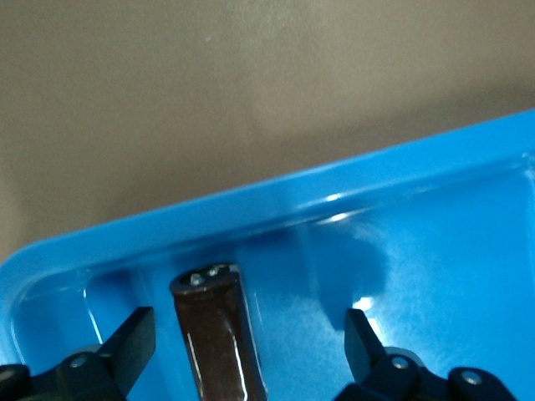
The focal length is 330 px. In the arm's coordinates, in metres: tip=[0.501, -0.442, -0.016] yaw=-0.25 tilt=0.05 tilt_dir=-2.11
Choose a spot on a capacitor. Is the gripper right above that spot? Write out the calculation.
Capacitor: pixel (216, 334)
Where the gripper would land: (249, 326)
Offset right in the picture ≈ -0.011 m
Offset up in the picture ≈ 0.017 m, ignoring height (the point only appears below the landing spot because of the viewpoint)
Picture right, in the arm's axes = (cos(yaw), sin(yaw)) = (cos(-0.25), sin(-0.25)) = (0.969, -0.247)
Picture up, in the arm's axes = (-sin(yaw), cos(yaw)) = (0.247, 0.969)
Move = offset right × picture right + offset up × picture up = -0.011 × (0.969, -0.247) + 0.017 × (0.247, 0.969) = (-0.006, 0.019) m
Goal = tip + move = (0.501, -0.442) + (-0.006, 0.019) = (0.495, -0.423) m
Length of the move = √((-0.006)² + 0.019²) = 0.01992 m
Lined up (within 0.02 m)? 0.01992 < 0.02, so yes
